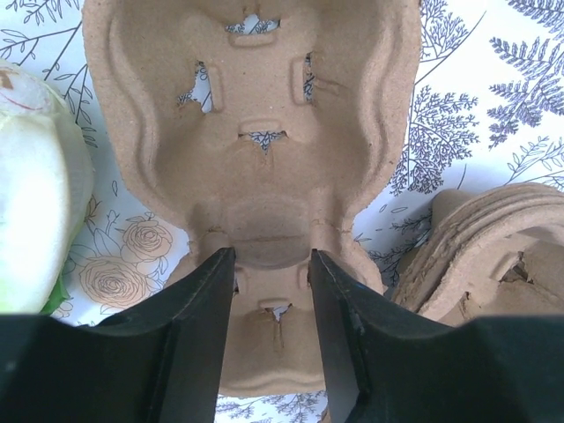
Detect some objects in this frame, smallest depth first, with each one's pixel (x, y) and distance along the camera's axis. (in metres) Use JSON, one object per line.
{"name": "pale green vegetable", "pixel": [47, 179], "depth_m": 0.104}
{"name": "brown cardboard cup carrier", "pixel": [260, 129], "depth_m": 0.157}
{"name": "brown cardboard cup carrier", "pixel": [500, 250], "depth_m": 0.190}

